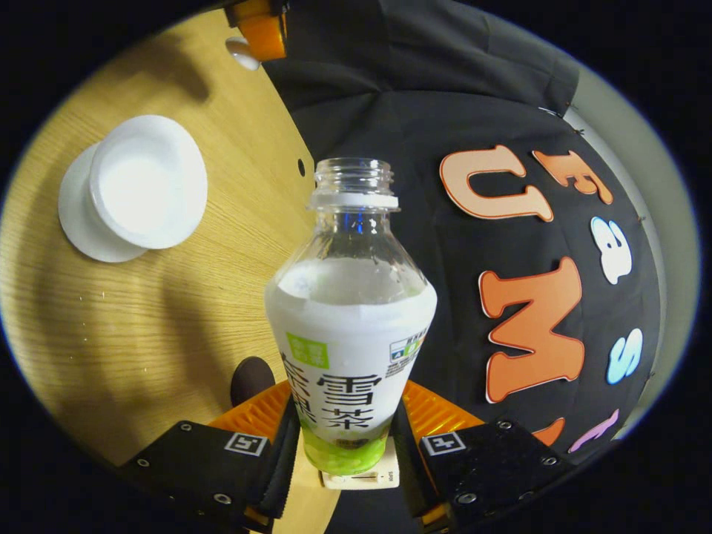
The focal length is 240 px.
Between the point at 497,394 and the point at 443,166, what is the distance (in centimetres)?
61.5

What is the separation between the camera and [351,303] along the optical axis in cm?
6.2

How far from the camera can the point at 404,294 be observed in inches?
2.65

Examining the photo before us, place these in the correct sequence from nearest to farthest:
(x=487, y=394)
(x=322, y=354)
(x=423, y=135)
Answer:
1. (x=322, y=354)
2. (x=487, y=394)
3. (x=423, y=135)

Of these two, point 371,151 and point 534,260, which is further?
point 371,151

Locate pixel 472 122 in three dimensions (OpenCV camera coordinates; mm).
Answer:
(330, -459, 489)

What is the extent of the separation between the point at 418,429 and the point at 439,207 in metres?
0.53

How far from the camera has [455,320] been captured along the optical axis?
1.436 feet

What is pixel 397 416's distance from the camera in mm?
90

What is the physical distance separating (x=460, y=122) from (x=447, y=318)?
1.910ft

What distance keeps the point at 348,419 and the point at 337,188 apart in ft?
0.33

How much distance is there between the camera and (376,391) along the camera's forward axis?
0.237ft

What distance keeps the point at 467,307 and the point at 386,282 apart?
437 mm

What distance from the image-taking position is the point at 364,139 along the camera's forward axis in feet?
1.89

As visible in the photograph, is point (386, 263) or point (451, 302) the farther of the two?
point (451, 302)

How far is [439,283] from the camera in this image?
0.47 m

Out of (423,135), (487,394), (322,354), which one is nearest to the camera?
(322,354)

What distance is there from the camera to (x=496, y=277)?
0.43 m

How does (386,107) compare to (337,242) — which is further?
(386,107)

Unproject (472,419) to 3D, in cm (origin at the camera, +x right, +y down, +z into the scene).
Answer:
(5.3, 7.6, 7.6)

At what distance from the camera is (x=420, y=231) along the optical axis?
0.51 m

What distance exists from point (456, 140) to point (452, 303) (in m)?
0.48

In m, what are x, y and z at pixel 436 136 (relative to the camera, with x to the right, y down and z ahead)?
(0.220, -0.395, 0.525)
